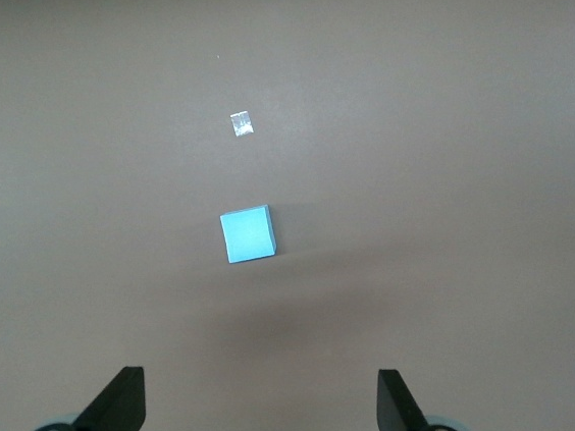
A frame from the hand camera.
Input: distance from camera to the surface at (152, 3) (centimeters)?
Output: Roughly 52.0 cm from the viewpoint.
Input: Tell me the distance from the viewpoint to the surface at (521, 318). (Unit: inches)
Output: About 22.5 in from the camera.
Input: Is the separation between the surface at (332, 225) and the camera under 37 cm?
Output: nope
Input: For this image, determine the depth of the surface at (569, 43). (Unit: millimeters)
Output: The depth is 528 mm.
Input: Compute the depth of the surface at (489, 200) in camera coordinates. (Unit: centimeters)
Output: Its depth is about 55.1 cm.
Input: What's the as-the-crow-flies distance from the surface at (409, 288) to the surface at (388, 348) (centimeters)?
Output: It's about 9.5 cm.
